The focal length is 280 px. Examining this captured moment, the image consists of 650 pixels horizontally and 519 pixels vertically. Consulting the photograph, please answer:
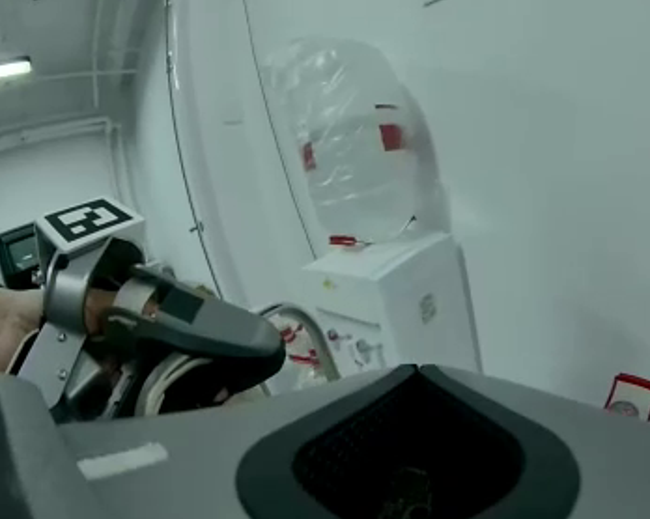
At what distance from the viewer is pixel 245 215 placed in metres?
1.212

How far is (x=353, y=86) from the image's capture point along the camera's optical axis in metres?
0.496

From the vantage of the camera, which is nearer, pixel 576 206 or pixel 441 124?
pixel 576 206

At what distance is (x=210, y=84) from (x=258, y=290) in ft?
2.839

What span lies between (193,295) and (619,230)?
65.1cm

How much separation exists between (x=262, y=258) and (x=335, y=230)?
0.705 m

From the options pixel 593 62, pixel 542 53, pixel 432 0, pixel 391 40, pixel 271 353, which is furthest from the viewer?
pixel 391 40

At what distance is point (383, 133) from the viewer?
516mm

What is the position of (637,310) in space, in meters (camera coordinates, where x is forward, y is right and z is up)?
(0.346, 0.624, -0.130)

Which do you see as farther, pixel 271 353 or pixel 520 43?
pixel 520 43

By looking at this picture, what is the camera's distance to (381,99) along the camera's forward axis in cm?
51.6

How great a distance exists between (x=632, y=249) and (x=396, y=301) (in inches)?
19.18

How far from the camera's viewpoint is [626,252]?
340 millimetres

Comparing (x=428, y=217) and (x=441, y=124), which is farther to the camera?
(x=428, y=217)

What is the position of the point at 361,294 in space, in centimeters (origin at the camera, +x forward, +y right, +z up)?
(52.6, 6.5, -6.4)

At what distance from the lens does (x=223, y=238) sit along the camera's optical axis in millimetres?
1191

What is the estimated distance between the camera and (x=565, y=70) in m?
0.325

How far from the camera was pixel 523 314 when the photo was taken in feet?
1.861

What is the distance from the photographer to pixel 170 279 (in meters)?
0.181

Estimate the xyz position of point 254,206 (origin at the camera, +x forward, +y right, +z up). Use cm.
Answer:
(122.5, -29.8, 21.7)

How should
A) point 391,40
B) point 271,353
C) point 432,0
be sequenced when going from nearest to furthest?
point 271,353 < point 432,0 < point 391,40

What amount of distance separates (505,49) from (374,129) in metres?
0.325

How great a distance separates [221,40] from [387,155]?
1.071 meters
